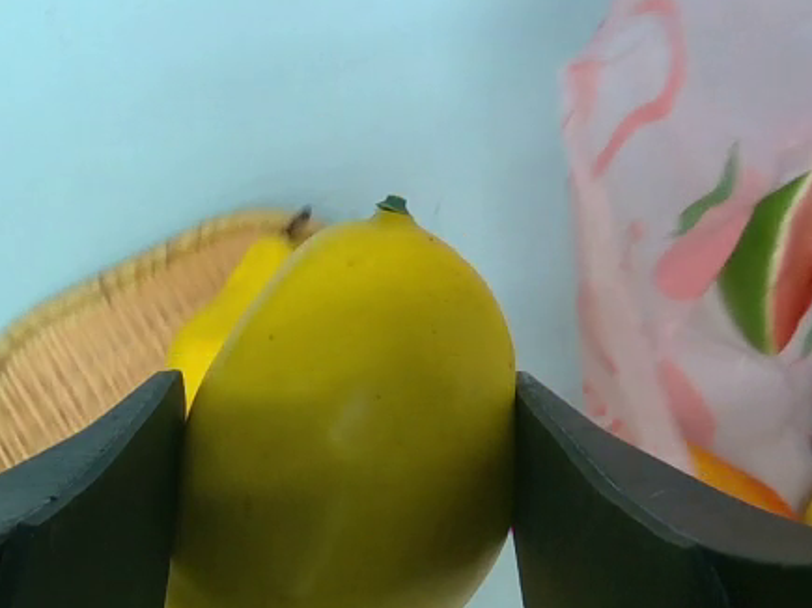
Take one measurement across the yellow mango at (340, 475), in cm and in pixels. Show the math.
Physical span ~ 5.7 cm
Edges: (185, 456), (511, 497)
Span in pixels = sqrt((511 - 185)**2 + (497 - 456)**2) = 329 px
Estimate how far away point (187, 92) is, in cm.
36.7
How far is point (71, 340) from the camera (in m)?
0.328
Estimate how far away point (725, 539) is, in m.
0.066
